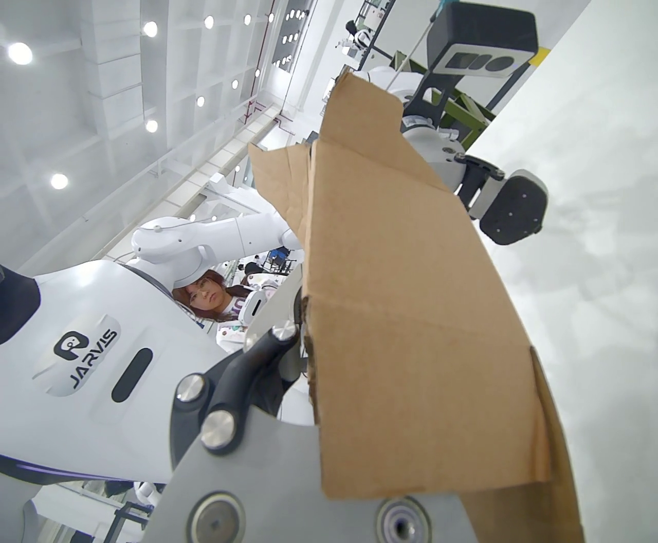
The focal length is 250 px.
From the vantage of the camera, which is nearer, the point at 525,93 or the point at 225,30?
the point at 525,93

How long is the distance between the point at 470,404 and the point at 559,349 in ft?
0.84

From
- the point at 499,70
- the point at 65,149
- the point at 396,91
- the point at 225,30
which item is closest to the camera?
the point at 499,70

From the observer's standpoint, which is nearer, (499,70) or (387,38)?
(499,70)

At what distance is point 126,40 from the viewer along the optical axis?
10.814 feet

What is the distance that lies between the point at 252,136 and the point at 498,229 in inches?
282.64

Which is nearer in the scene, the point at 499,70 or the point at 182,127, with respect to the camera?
the point at 499,70

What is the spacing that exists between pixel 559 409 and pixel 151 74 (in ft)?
19.56

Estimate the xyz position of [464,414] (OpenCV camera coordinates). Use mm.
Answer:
(39, 43, 63)

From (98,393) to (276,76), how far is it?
7.28 meters

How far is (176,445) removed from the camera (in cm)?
5.6

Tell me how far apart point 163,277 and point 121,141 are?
5343mm

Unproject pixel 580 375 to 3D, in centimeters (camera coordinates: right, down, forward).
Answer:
(23.4, 10.7, 19.9)

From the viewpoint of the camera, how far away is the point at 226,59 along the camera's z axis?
16.229 ft

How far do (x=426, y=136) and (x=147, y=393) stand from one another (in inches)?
17.71

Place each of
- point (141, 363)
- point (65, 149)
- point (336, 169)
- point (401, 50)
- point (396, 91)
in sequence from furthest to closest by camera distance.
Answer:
point (65, 149) → point (401, 50) → point (141, 363) → point (396, 91) → point (336, 169)

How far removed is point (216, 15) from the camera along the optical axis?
4.16m

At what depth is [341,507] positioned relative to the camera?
44 mm

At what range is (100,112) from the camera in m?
3.64

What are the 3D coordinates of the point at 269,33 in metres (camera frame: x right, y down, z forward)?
(-1.219, -5.031, 5.233)

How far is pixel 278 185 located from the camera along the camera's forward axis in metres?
0.14

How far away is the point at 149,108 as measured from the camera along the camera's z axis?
437.5 centimetres

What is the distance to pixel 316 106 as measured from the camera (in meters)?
5.72
